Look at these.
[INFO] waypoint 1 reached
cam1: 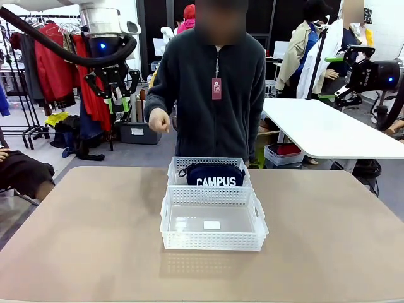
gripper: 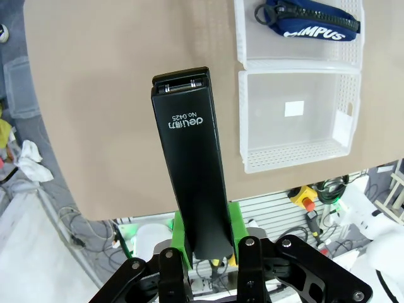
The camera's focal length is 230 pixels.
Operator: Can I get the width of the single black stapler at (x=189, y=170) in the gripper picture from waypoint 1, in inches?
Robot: About 1.0 inches.
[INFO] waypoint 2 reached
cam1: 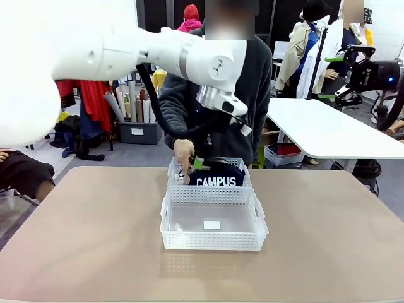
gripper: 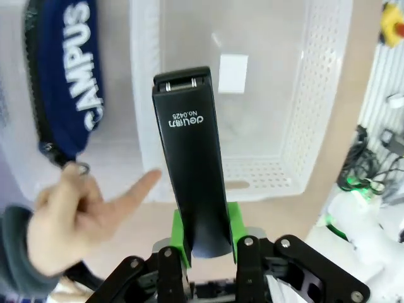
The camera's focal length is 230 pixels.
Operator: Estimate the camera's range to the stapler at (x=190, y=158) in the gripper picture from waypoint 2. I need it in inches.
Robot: About 4.3 inches.
